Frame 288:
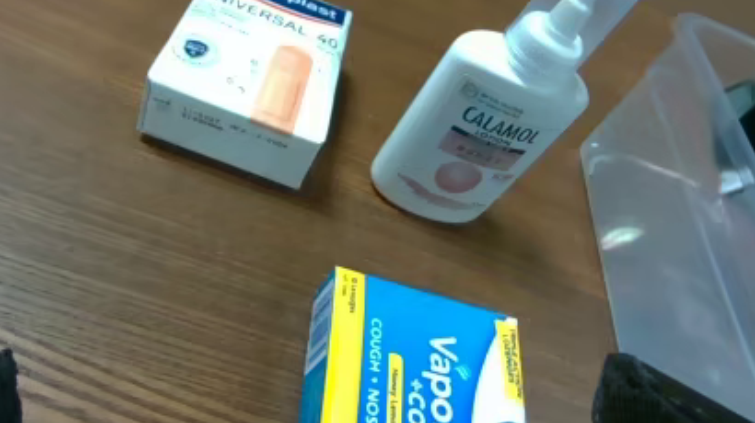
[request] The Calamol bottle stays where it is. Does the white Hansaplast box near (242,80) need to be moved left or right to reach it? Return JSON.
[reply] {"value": "right"}
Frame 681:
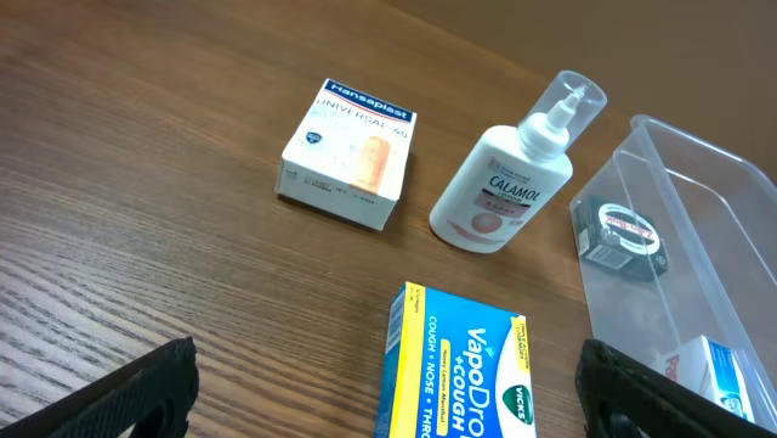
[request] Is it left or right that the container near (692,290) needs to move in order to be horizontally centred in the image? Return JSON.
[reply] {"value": "left"}
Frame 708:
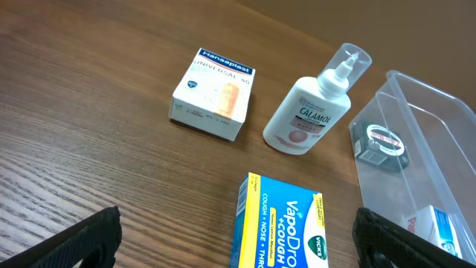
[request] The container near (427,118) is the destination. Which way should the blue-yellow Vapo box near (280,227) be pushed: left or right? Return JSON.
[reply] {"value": "right"}
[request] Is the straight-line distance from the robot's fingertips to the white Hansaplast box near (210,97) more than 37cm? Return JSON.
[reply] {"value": false}
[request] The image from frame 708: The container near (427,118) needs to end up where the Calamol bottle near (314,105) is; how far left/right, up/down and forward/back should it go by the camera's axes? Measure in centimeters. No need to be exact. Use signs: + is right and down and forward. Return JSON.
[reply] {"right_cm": -20, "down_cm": -1, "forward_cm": -11}
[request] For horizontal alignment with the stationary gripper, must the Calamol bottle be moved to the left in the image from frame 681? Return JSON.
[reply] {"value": true}
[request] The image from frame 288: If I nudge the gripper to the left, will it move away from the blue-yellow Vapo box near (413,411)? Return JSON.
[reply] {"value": true}
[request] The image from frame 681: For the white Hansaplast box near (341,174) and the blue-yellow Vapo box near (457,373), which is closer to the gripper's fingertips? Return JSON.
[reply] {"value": "blue-yellow Vapo box"}
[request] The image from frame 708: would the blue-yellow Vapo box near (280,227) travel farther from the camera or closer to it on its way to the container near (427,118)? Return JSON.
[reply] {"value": "farther"}
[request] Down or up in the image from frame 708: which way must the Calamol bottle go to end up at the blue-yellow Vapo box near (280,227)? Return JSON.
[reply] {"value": "down"}
